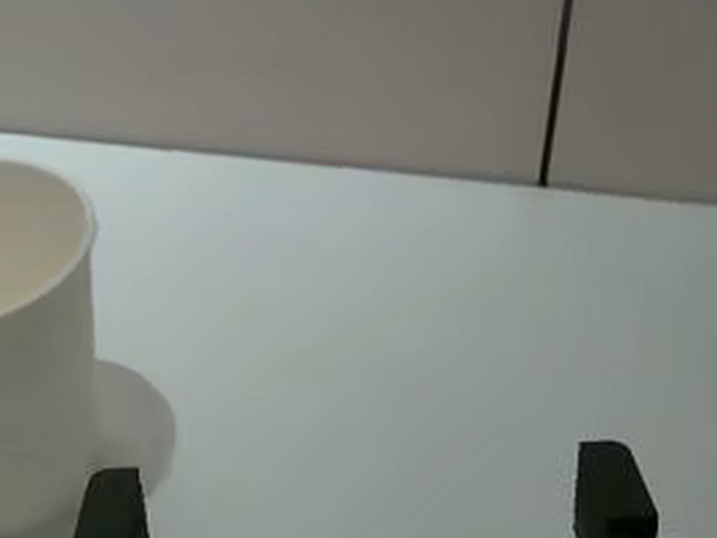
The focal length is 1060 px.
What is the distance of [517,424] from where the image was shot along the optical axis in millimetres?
447

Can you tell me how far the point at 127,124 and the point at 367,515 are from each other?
0.259m

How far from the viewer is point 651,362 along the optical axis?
0.473 m

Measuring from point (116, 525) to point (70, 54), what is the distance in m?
0.427

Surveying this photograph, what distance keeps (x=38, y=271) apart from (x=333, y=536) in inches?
5.77

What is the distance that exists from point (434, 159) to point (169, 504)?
0.732 ft

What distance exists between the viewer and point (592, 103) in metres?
0.501

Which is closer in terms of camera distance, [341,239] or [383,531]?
[383,531]

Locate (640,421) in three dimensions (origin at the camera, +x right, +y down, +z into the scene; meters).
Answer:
(0.118, 0.063, 0.450)

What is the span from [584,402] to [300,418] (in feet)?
0.395

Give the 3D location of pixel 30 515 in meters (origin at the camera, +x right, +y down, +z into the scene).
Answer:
(-0.115, 0.086, 0.373)

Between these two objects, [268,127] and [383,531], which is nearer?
[383,531]

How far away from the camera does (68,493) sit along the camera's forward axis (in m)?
0.375

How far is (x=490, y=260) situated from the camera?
1.671 feet

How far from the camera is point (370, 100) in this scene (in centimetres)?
52.3

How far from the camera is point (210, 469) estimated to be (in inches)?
16.68

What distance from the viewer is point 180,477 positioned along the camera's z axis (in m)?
0.421

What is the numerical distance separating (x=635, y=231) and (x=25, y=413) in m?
0.313

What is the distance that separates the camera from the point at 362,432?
44.3cm

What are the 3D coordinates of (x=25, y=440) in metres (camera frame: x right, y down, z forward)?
(-0.107, 0.055, 0.343)
